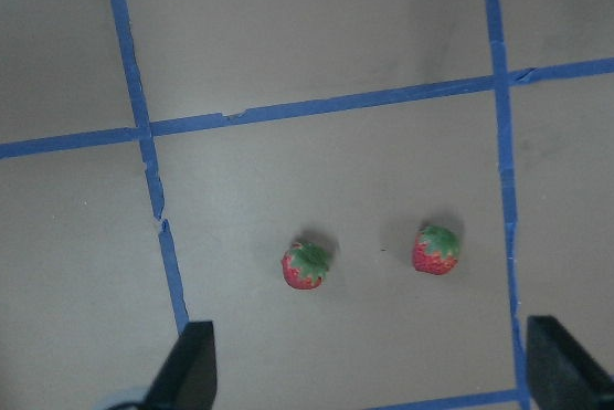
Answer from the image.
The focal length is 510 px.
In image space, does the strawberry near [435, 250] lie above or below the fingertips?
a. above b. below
a.

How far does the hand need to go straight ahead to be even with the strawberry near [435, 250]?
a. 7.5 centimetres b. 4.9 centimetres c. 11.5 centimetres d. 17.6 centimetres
d.

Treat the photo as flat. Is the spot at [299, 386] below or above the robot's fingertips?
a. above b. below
b.

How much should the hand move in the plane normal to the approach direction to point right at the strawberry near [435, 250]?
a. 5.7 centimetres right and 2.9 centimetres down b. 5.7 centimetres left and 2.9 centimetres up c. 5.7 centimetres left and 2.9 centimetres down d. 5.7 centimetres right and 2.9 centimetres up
a.

